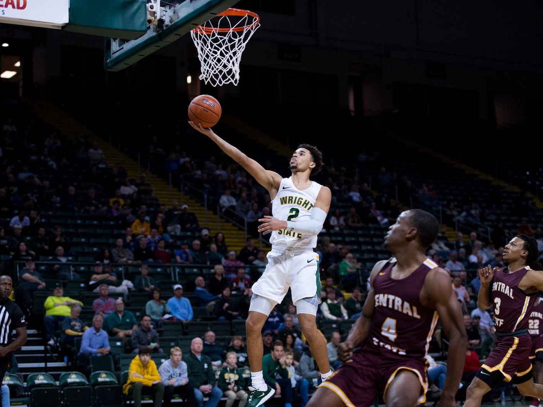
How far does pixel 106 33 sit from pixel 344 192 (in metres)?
15.6

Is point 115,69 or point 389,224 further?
point 389,224

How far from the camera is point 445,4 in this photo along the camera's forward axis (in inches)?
1233

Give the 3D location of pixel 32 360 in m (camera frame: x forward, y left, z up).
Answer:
(12.77, 4.18, -2.76)

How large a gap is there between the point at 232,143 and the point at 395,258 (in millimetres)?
21056

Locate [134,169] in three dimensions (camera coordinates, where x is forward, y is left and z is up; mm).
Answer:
(22977, 4308, 1077)

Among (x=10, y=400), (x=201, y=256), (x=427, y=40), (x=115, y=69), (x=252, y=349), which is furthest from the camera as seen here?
(x=427, y=40)

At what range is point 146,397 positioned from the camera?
37.9 feet

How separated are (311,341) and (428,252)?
538 inches

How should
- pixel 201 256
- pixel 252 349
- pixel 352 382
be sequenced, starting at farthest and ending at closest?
1. pixel 201 256
2. pixel 252 349
3. pixel 352 382

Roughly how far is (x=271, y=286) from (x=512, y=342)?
9.22 feet

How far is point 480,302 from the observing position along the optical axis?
8.18 m

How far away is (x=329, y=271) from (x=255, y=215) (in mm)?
3141

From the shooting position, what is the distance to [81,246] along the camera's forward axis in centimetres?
1607

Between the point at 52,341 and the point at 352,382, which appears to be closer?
the point at 352,382

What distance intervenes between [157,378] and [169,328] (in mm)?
2252

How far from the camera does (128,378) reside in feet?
37.7

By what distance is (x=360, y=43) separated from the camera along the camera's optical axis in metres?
29.6

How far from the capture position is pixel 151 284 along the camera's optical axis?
49.2ft

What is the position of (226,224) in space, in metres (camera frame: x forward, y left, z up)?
(21.12, 1.31, -0.60)

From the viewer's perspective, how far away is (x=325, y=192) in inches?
289

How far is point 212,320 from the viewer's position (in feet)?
47.6

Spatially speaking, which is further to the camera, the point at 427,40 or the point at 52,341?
the point at 427,40
